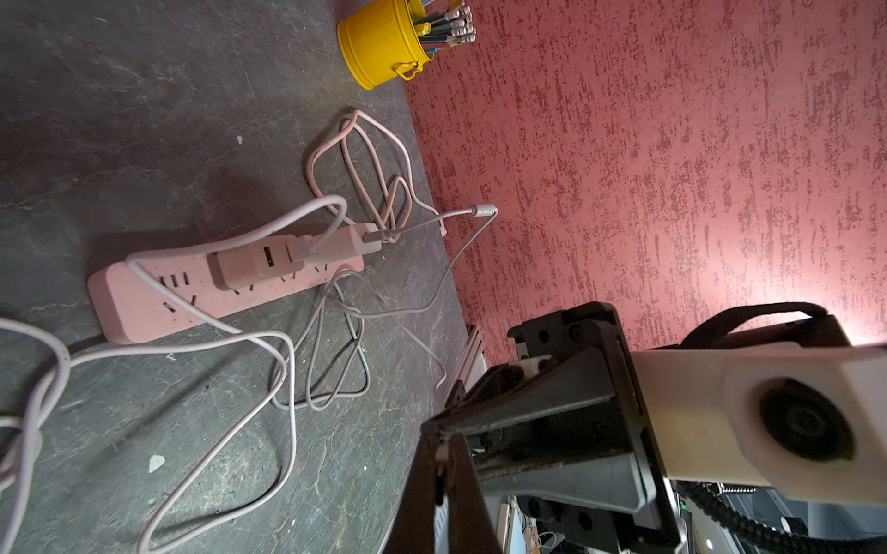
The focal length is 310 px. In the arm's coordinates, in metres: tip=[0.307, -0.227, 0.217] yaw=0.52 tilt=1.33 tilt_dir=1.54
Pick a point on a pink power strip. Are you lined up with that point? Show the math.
Pink power strip: pixel (191, 287)
Where the gripper would land if lowered vertically: (99, 455)
Offset right in the picture: about -0.001 m
Offset up in the picture: about 0.089 m
Picture right, in the arm's axes = (cos(yaw), sin(yaw)) = (cos(0.52), sin(0.52)) = (0.868, 0.497)
Picture up, in the arm's axes = (-sin(yaw), cos(yaw)) = (-0.497, 0.868)
Move = offset right * picture right + offset up * picture up = -0.001 * (0.868, 0.497) + 0.089 * (-0.497, 0.868) = (-0.045, 0.077) m
New position = tip + move = (0.307, -0.227) + (-0.045, 0.077) = (0.262, -0.150) m
Distance to move = sqrt((-0.045)^2 + 0.077^2) = 0.089 m
Lined up (within 0.02 m)? 0.089 >= 0.02, so no
